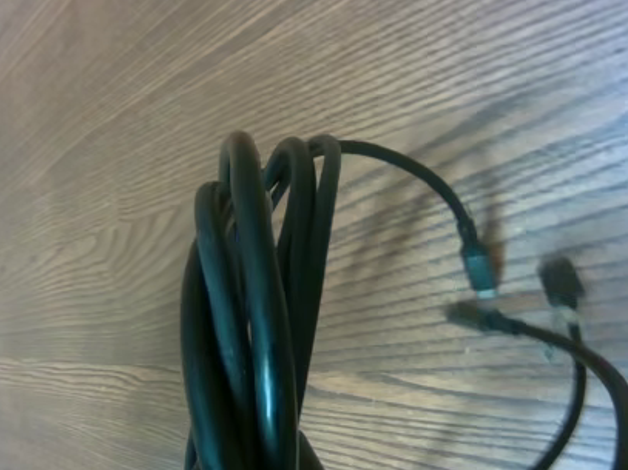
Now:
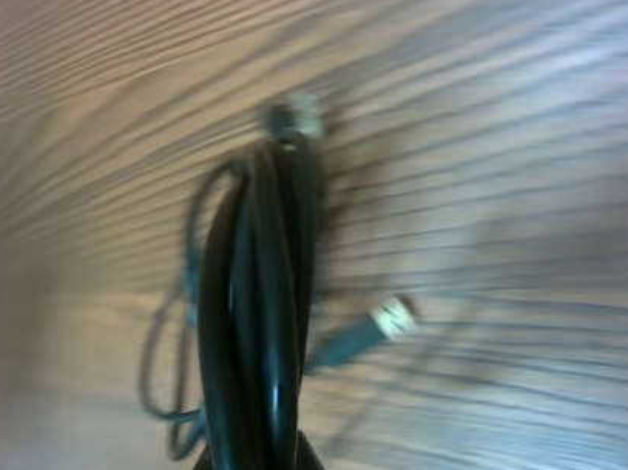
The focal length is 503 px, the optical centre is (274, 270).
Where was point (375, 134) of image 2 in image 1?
[595, 213]
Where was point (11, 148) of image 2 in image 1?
[180, 230]
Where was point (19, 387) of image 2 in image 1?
[173, 458]
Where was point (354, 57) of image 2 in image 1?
[566, 135]
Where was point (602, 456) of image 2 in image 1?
out of view
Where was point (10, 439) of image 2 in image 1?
out of view
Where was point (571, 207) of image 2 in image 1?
out of view
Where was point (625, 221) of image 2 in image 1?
out of view
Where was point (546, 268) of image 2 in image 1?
out of view
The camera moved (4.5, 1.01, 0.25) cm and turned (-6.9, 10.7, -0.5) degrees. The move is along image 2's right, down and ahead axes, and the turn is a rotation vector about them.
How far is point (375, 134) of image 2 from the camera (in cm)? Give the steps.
Same point in image 1: (595, 213)
Lens distortion: small
Without the rotation = (595, 213) rotated by (6.9, -10.7, 0.5) degrees = (481, 161)
Shift in x = 481 - 375 = 106 px
Pixels from centre = 481 - 274 = 207 px
Depth = (focal length * move right - pixels from centre * move ahead) / shift = (503 * 4.5 - 207 * 0.25) / 106 = (2263.5 - 51.75) / 106 = 2211.75 / 106 = 20.9 cm
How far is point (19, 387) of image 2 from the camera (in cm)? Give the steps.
Same point in image 1: (173, 458)
Lens distortion: small
Without the rotation = (173, 458) rotated by (6.9, -10.7, 0.5) degrees = (75, 399)
Shift in x = 75 - 19 = 56 px
Pixels from centre = 75 - 274 = -199 px
Depth = (focal length * move right - pixels from centre * move ahead) / shift = (503 * 4.5 - (-199) * 0.25) / 56 = (2263.5 - (-49.75)) / 56 = 2313.25 / 56 = 41.3 cm
